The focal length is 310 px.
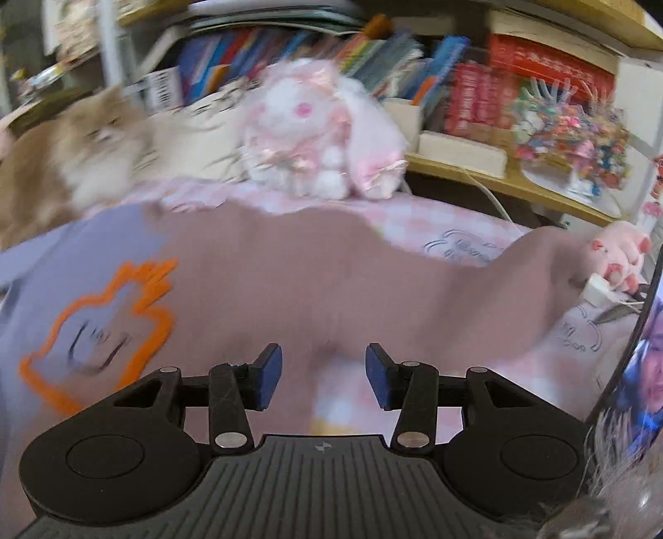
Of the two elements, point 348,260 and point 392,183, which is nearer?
point 348,260

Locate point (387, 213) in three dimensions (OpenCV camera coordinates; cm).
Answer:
(7.6, -7.6, 35.0)

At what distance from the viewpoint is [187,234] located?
314 mm

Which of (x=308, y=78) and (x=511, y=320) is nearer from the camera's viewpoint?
(x=511, y=320)

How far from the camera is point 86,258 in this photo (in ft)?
0.964

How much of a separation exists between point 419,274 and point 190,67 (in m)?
0.573

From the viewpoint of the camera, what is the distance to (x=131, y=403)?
69mm

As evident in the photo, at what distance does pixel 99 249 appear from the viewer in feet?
1.002

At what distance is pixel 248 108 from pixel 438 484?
16.74 inches

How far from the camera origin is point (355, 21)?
338 millimetres

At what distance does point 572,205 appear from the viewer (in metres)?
0.308

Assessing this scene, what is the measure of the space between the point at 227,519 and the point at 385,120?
1.228 feet

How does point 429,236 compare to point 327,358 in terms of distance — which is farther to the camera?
point 429,236

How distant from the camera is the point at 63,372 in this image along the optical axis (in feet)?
0.605

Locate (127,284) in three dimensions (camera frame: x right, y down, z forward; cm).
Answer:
(-19.2, 0.6, 26.2)

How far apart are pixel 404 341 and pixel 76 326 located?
0.955 ft

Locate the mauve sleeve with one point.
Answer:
[517,273]

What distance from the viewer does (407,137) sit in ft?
1.232
